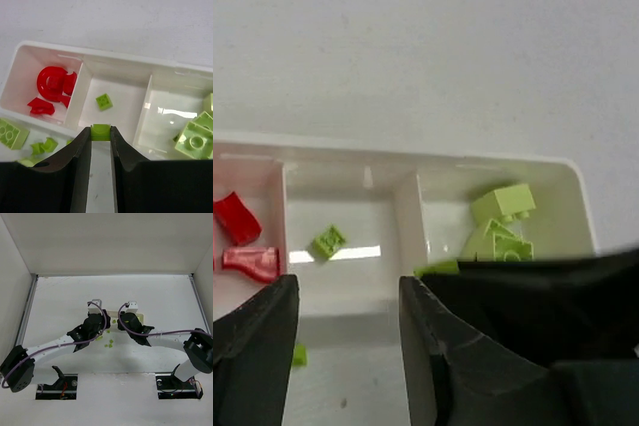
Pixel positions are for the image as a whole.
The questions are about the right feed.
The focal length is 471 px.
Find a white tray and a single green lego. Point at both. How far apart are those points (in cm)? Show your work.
White tray: pixel (346, 210), depth ≈ 31.9 cm
Single green lego: pixel (331, 241), depth ≈ 29.9 cm
Offset across the image ≈ 2.3 cm
Depth offset = 31.9 − 29.9 = 2.0 cm
Total distance = √(offset across the image² + depth offset²) = √(2.3² + 2.0²) = 3.0 cm
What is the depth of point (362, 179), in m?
0.30
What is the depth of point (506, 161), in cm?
31.2
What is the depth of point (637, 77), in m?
0.48
